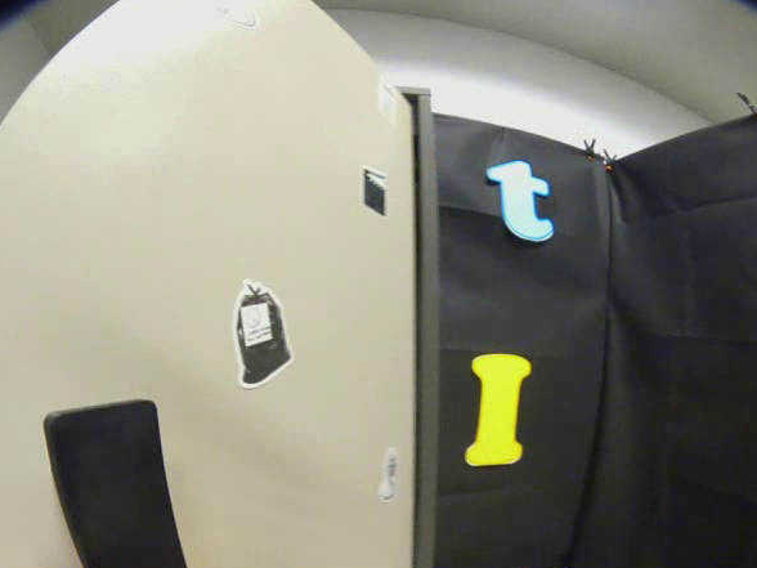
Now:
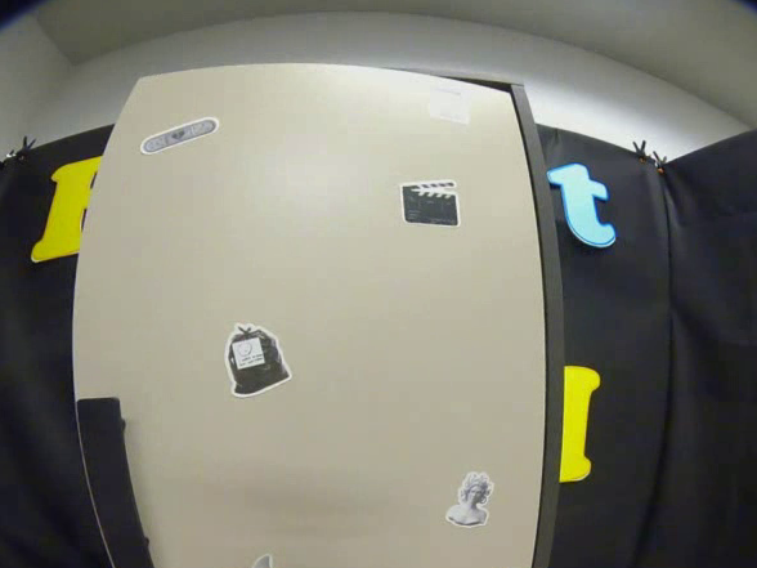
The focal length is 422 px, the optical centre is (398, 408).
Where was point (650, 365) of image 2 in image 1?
[584, 354]
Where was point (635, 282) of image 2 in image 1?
[571, 275]
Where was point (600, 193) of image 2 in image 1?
[541, 190]
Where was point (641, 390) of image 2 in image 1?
[574, 379]
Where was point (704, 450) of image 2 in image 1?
[636, 437]
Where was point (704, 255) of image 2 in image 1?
[643, 250]
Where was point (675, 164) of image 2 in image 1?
[624, 161]
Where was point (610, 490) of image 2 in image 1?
[543, 473]
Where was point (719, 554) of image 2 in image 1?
[652, 539]
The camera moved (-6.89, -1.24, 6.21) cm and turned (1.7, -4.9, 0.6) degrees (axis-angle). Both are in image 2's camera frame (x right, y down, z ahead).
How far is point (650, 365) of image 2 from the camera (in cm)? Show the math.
Match in image 1: (584, 354)
Lens distortion: too large to triangulate
Depth by eye ≈ 98.8 cm
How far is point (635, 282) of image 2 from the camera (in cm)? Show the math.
Match in image 1: (571, 275)
Lens distortion: too large to triangulate
Depth by eye ≈ 95.8 cm
